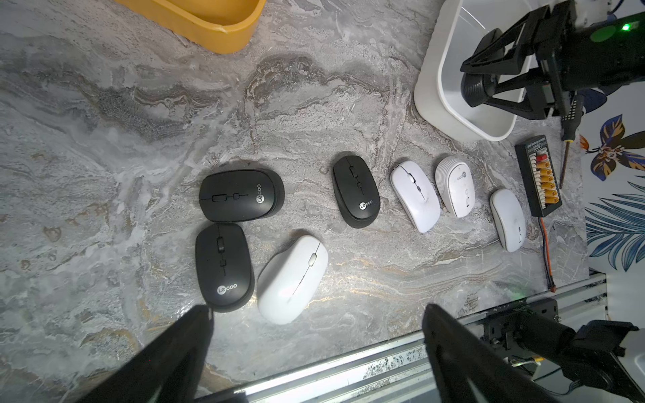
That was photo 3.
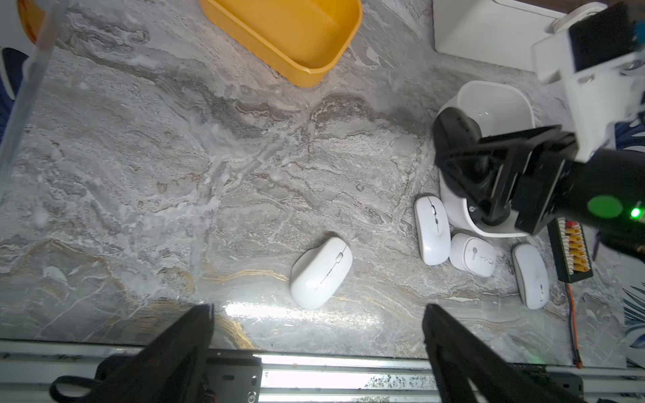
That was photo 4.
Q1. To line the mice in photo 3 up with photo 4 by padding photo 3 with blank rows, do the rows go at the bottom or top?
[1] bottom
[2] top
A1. 2

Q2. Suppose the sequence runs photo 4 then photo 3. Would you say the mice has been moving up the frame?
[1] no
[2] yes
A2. 2

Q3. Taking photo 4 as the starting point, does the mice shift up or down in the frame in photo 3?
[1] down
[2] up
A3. 2

